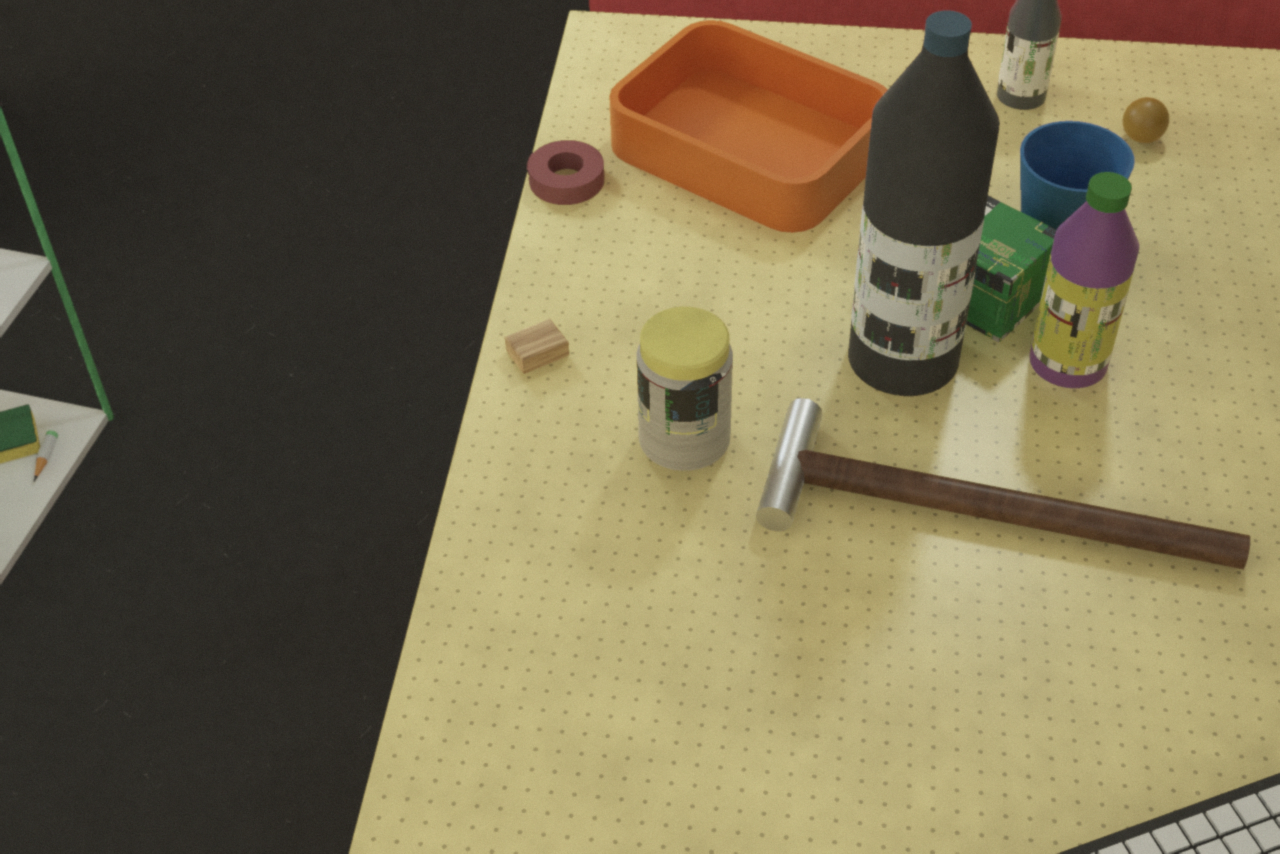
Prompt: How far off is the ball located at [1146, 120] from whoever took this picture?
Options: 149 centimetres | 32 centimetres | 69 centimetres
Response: 149 centimetres

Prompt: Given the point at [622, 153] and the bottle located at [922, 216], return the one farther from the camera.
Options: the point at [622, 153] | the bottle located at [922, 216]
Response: the point at [622, 153]

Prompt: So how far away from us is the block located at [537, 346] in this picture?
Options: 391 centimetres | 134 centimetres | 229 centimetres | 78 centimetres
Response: 134 centimetres

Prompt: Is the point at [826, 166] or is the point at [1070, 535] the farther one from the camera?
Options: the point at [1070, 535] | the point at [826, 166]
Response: the point at [826, 166]

